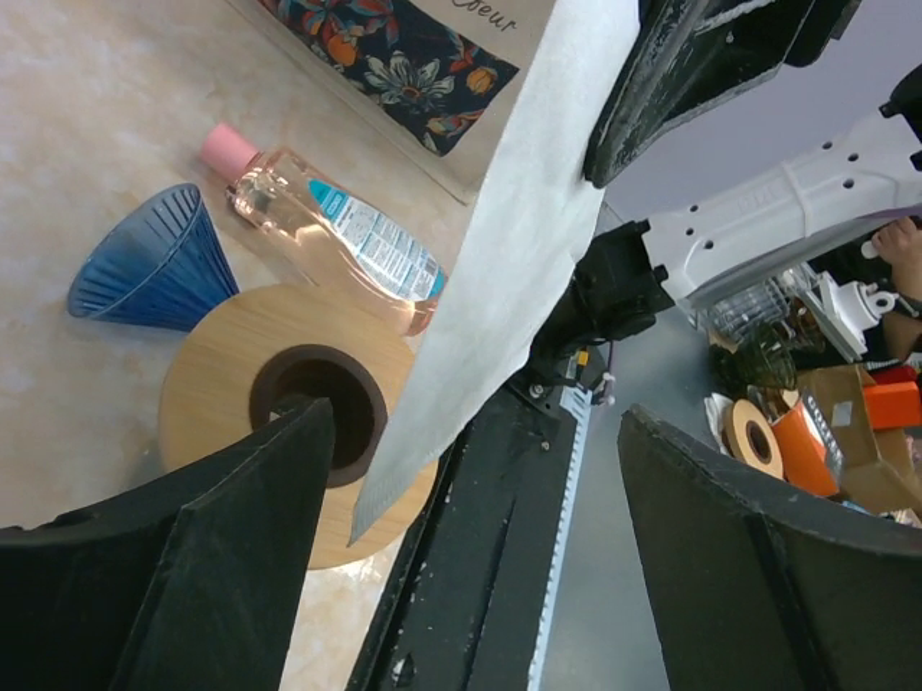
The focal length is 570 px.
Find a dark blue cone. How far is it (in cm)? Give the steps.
Location: (159, 272)
Edges: (100, 319), (214, 229)
Apparent size = √((214 − 100)² + (319 − 229)²) = 145 px
Actual size ≈ 7.5 cm
Depth = focal length × actual size ÷ apparent size = 570 × 7.5 ÷ 145 = 29.5 cm
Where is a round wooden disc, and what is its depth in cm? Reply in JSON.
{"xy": [264, 323], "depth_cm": 23.1}
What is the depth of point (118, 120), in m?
0.380
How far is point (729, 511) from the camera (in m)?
0.083
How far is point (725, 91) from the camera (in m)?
0.146
